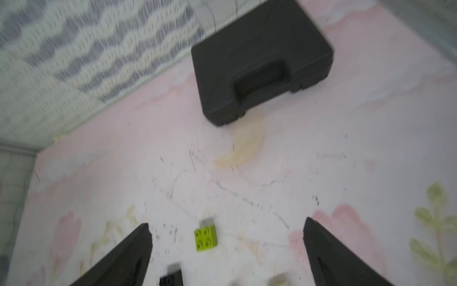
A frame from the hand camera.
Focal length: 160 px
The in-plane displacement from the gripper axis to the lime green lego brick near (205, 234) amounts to 3.6 cm to the left and 16.5 cm down.
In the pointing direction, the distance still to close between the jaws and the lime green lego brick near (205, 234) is 11.4 cm.
